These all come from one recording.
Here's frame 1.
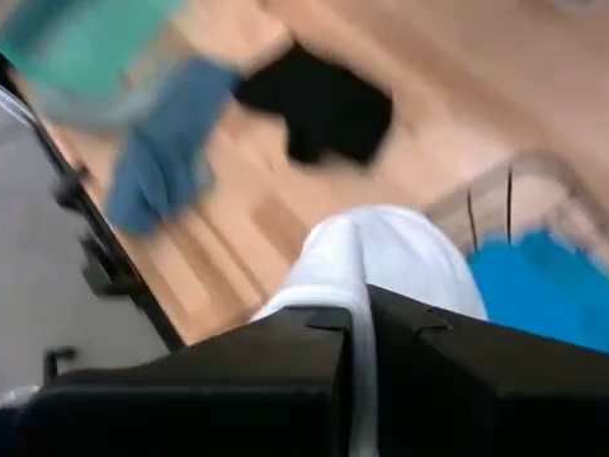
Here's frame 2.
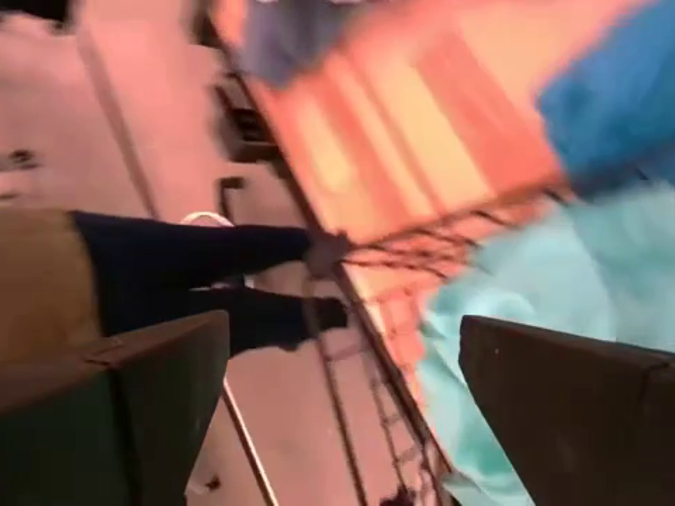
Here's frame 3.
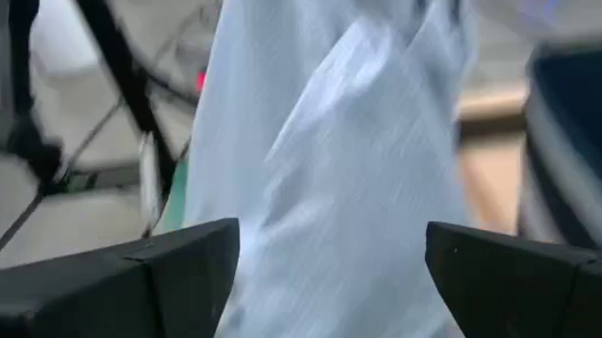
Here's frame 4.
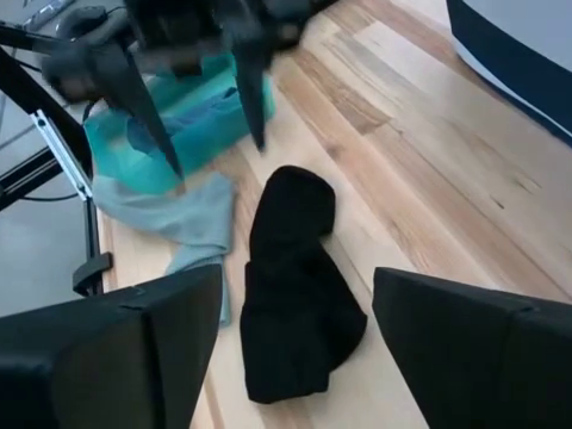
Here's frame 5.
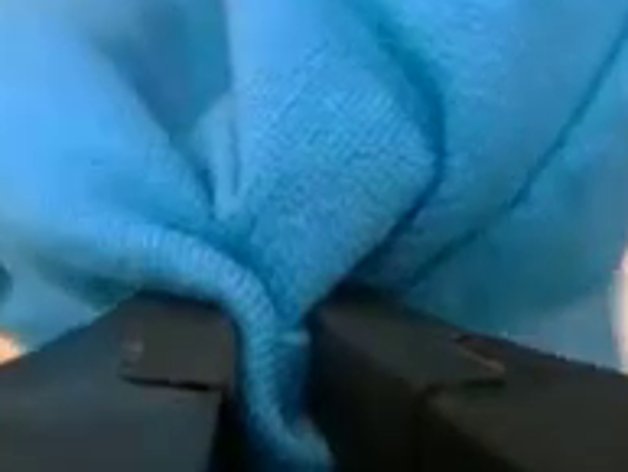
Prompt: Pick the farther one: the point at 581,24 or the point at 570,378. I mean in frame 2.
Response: The point at 581,24

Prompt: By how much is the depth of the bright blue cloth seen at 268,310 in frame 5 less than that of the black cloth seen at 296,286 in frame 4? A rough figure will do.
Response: 26 centimeters

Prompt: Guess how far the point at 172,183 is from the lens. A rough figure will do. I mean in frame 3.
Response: About 67 centimeters

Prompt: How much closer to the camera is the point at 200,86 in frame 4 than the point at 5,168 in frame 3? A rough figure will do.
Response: 205 centimeters

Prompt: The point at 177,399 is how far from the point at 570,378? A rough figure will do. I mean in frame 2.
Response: About 7 centimeters

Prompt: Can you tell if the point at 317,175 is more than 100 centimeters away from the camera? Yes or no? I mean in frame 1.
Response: No

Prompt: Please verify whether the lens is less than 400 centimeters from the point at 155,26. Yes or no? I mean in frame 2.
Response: Yes

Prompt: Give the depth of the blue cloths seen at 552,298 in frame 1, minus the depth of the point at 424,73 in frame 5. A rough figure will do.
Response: 22 centimeters

